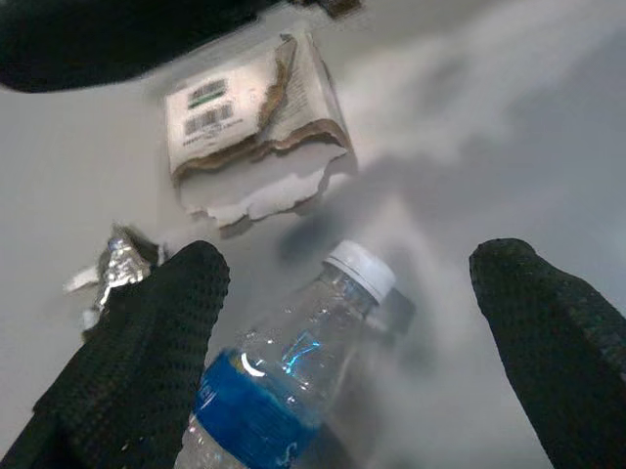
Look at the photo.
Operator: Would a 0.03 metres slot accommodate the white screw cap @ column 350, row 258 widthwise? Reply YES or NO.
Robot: YES
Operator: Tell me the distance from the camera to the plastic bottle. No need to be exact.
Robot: around 0.14 metres
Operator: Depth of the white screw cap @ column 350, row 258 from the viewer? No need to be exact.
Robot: around 0.16 metres
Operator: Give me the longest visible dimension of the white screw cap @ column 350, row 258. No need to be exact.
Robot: around 0.03 metres
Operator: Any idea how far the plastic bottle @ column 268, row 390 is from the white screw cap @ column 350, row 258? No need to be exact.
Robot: around 0.06 metres
